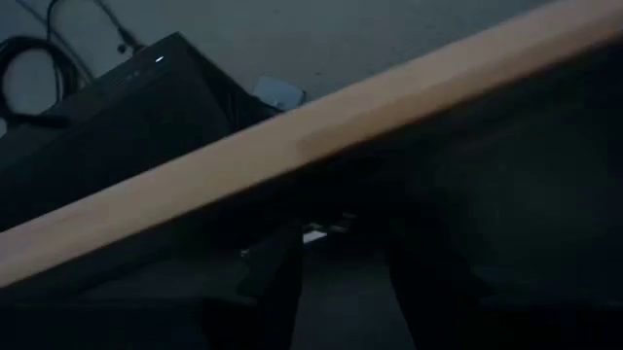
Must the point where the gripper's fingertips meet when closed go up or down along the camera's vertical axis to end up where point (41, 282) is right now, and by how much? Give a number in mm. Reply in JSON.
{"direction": "down", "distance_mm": 21}

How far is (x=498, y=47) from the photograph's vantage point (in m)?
0.10

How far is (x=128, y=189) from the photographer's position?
11.5 centimetres

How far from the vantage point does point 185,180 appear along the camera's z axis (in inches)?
4.55

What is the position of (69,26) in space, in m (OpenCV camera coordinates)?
(-0.766, -0.476, 0.979)

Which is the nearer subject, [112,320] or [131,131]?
[112,320]

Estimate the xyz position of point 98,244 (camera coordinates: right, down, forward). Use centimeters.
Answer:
(-7.7, 2.4, 11.2)

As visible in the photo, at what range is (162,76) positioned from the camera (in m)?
0.48

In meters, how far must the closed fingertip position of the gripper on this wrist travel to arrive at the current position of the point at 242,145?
0.05

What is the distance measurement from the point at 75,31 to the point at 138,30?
23.4cm

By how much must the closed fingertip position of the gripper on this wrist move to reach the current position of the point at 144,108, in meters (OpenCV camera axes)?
(-0.270, -0.126, 0.372)

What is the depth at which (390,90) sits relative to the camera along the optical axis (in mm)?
112

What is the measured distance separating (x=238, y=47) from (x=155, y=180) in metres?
0.89

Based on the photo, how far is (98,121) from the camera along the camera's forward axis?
0.48 metres

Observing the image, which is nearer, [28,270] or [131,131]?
[28,270]

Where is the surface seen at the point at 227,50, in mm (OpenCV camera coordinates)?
(-250, -370, 906)

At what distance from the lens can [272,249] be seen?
3.17 inches

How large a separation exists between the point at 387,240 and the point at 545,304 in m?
0.06

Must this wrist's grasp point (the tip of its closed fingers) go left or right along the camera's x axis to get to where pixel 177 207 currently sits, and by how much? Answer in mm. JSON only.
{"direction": "left", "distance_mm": 59}

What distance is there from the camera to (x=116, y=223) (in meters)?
0.11

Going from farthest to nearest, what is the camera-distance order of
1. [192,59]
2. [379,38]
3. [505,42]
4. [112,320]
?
[379,38] → [192,59] → [505,42] → [112,320]

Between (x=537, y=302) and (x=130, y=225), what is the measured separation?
11.9 cm

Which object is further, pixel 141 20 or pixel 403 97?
pixel 141 20

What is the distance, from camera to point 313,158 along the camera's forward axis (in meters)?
0.11

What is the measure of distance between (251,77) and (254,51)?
0.243ft

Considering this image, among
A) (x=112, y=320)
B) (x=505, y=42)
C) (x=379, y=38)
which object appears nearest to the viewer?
(x=112, y=320)

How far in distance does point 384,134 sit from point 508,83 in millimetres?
44
